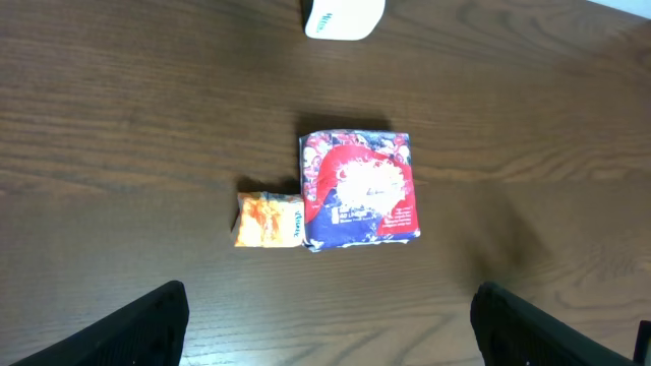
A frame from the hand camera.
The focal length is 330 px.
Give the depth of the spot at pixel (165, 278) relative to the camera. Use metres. 0.320 metres
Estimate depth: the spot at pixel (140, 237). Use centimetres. 31.5 centimetres
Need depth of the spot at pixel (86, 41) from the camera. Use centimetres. 31.0 centimetres
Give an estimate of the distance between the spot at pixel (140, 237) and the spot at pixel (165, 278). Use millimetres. 46 millimetres
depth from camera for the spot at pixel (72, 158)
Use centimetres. 29.9 centimetres
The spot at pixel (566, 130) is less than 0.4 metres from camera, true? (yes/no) No
